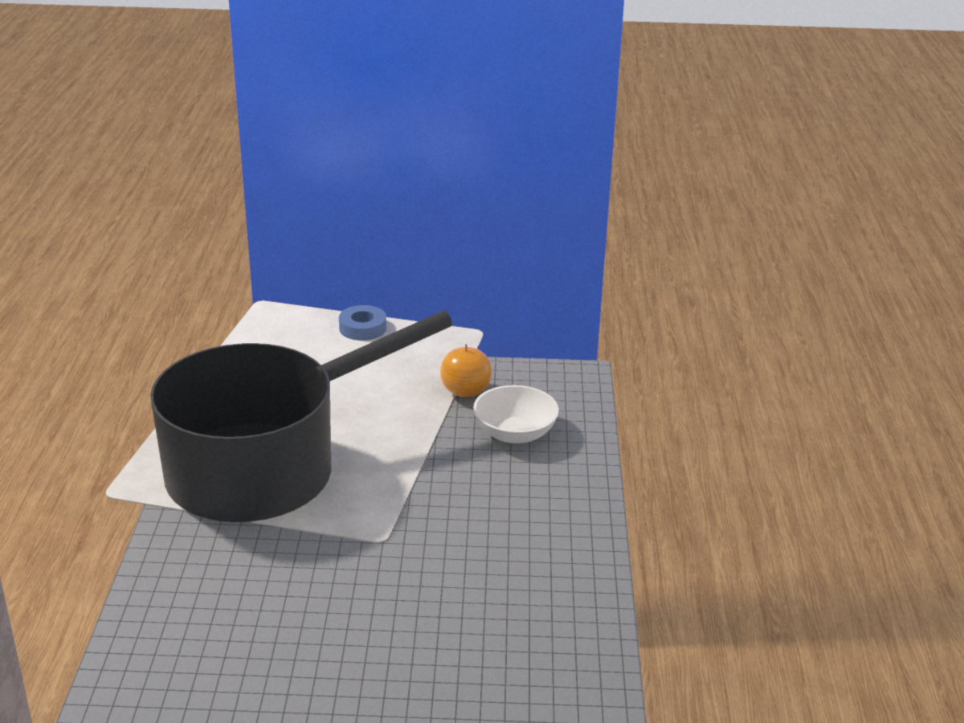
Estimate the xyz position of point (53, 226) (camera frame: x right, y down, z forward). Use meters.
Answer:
(-1.305, -0.412, 4.061)

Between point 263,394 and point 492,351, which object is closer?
point 263,394

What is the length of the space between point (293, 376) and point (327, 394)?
0.112 meters

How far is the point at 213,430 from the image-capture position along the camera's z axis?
162.6cm

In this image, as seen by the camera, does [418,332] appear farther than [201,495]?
Yes

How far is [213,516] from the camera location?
4.857 feet

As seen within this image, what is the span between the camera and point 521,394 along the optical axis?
167.2cm

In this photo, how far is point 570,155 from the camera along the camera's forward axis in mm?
2021

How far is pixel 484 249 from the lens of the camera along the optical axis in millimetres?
2109

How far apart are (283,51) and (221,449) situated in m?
0.758

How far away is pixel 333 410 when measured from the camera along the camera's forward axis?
5.501 ft

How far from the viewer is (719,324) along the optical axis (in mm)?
3627

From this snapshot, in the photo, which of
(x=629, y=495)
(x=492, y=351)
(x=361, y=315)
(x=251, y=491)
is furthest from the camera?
(x=629, y=495)

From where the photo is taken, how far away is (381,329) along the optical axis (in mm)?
1831

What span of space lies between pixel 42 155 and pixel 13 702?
9.213 feet

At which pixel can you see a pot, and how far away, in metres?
(252,406), 1.629 metres

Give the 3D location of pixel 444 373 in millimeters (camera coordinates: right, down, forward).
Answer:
(-47, 16, 1683)

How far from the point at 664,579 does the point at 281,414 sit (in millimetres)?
1311
